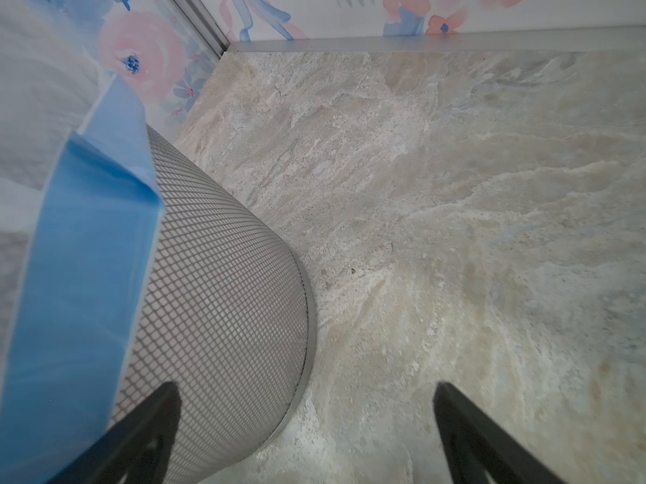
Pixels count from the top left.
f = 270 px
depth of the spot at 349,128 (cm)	30.1
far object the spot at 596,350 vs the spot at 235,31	spot at 235,31
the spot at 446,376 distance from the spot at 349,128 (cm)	23.8
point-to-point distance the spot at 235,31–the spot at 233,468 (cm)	61.1
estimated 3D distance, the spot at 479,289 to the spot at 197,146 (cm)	42.5
